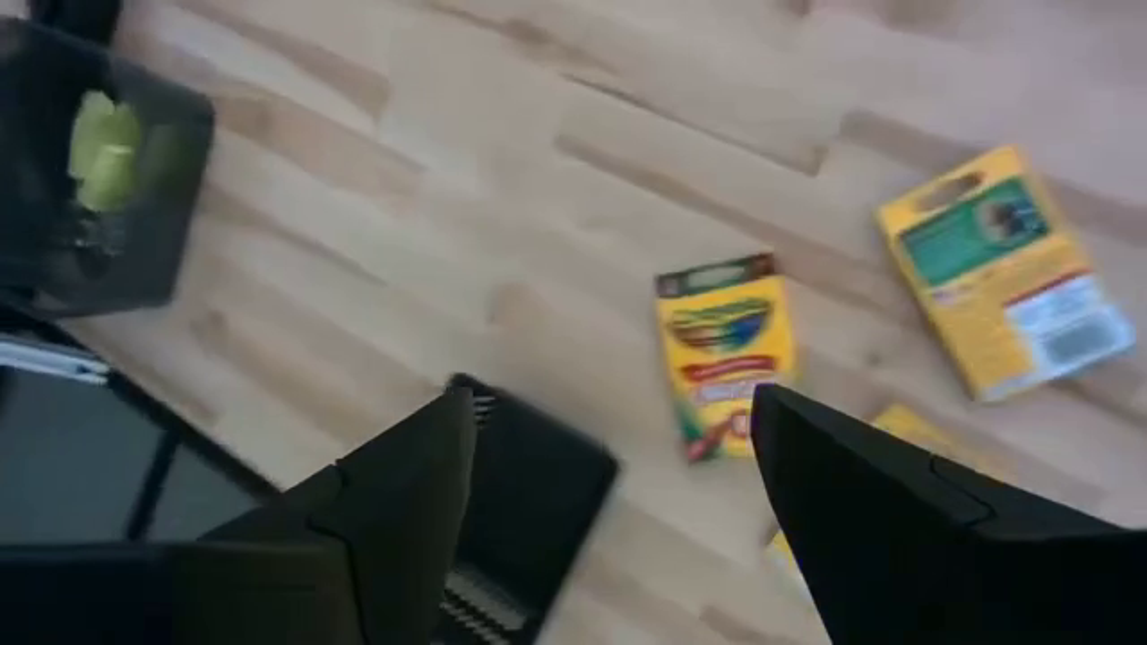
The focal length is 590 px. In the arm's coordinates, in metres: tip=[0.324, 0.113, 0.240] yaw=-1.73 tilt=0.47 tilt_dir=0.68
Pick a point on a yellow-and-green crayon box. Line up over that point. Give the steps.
Yellow-and-green crayon box: at (723, 305)
Going straight down, the gripper lands at: (743, 337)
Offset right in the image: about -0.011 m
Offset up in the image: about 0.018 m
Image right, in the arm's axes = (cos(yaw), sin(yaw)) = (cos(-1.73), sin(-1.73)) = (-0.159, -0.987)
Image up, in the arm's axes = (-sin(yaw), cos(yaw)) = (0.987, -0.159)
Move = offset right * image right + offset up * image up = -0.011 * (-0.159, -0.987) + 0.018 * (0.987, -0.159) = (0.020, 0.008) m
Goal = tip + move = (0.324, 0.113) + (0.020, 0.008) = (0.344, 0.121) m
Distance to move = sqrt(0.020^2 + 0.008^2) = 0.022 m
Lined up before moving (within 0.02 m)? 0.022 >= 0.02, so no
